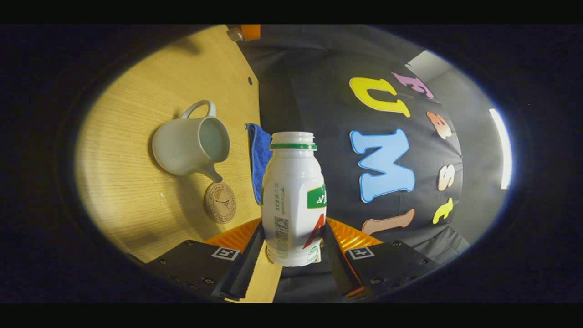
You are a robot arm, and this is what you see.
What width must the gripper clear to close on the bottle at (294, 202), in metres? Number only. 0.052
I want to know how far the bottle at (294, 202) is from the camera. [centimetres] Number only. 10.6
